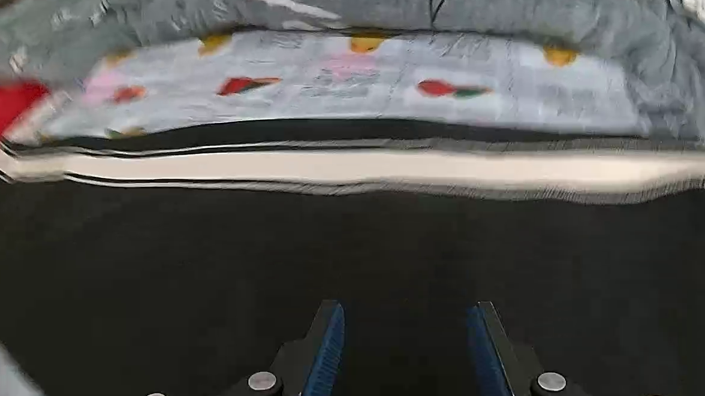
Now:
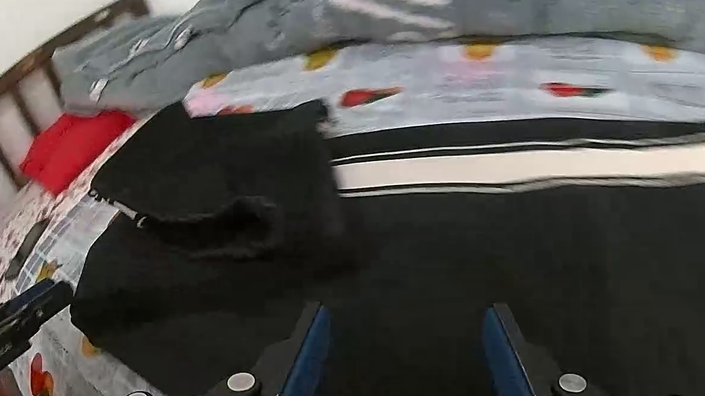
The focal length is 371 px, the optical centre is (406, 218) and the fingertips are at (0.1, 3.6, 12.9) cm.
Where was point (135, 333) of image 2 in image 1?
[19, 314]
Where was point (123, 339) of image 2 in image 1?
[7, 319]
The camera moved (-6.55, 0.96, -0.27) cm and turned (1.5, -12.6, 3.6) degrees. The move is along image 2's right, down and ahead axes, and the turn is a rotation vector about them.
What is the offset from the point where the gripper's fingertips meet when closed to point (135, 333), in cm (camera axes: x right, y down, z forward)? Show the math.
In image 1: (19, 314)
Lens distortion: too large to triangulate
Estimated depth: about 20.8 cm
Right of the camera: about -19.9 cm
Down from the camera: about 8.5 cm
Offset = (right, down, depth) - fingertips = (-19.9, 8.5, 20.8) - (0.1, 3.6, 12.9) = (-20.0, 4.9, 7.9) cm
Between the fingers? no
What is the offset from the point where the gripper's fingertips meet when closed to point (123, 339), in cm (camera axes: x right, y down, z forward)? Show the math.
In image 1: (7, 319)
Lens distortion: too large to triangulate
Estimated depth: about 20.7 cm
Right of the camera: about -21.2 cm
Down from the camera: about 9.1 cm
Offset = (right, down, depth) - fingertips = (-21.2, 9.1, 20.7) - (0.1, 3.6, 12.9) = (-21.3, 5.5, 7.8) cm
Between the fingers? no
